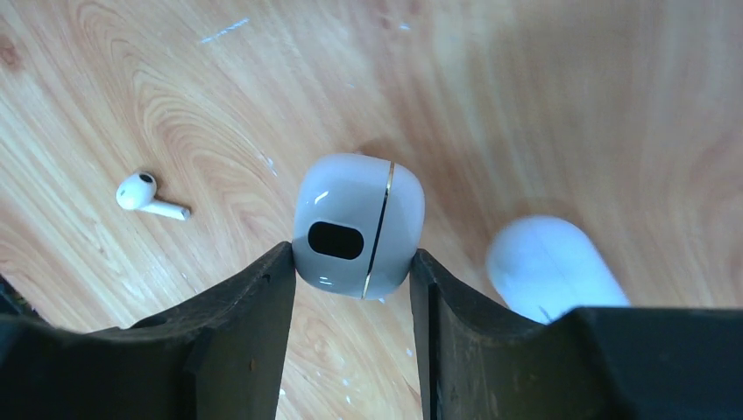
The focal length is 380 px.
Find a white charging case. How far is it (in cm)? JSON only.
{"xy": [359, 213], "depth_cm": 11.8}
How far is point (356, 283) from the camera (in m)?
0.127
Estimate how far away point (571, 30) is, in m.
0.125
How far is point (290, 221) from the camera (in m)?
0.175
